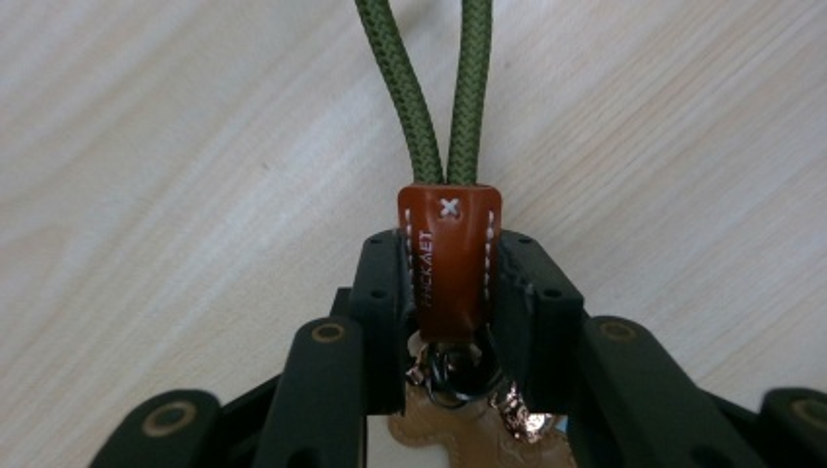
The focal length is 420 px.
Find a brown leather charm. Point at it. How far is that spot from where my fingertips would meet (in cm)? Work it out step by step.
Where the fingertips would meet: pixel (449, 262), depth ≈ 11.4 cm
Brown leather charm: pixel (449, 213), depth ≈ 9.1 cm
Ahead = object depth − fingertip depth = 9.1 − 11.4 = -2.3 cm
Right of the fingertips ≈ -0.2 cm
Down from the fingertips ≈ -1.2 cm
Straight-line distance = √(ahead² + right² + down²) = √((-2.3)² + (-0.2)² + (-1.2)²) = 2.6 cm
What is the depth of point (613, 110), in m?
0.117
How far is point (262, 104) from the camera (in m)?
0.125
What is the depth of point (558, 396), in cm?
7.9
